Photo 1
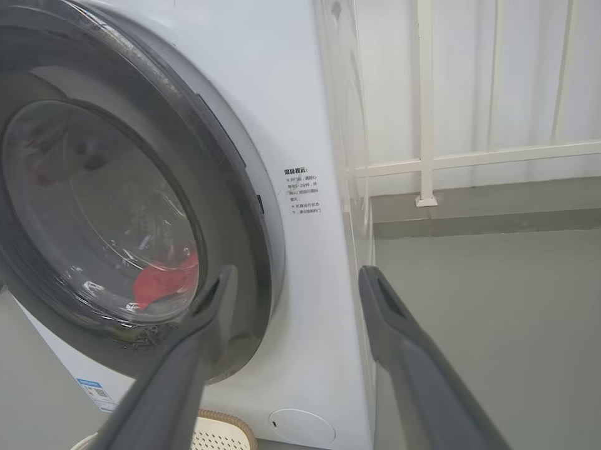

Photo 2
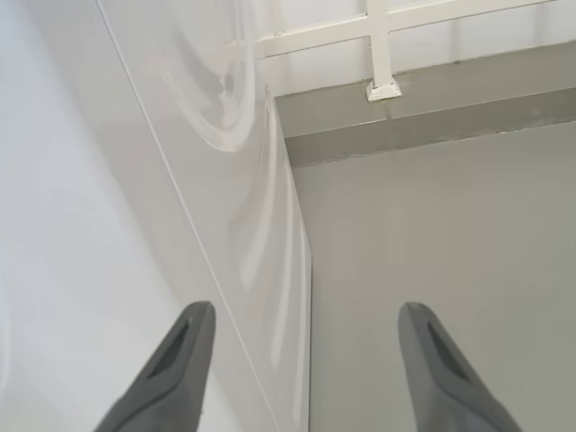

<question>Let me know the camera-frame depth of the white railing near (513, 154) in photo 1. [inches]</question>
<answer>37.2 inches.</answer>
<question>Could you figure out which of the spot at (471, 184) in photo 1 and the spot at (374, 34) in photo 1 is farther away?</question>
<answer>The spot at (471, 184) in photo 1.</answer>
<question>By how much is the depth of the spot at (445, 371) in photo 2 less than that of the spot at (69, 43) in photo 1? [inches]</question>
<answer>5.8 inches.</answer>
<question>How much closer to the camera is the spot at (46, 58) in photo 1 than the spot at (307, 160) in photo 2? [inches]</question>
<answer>28.4 inches.</answer>
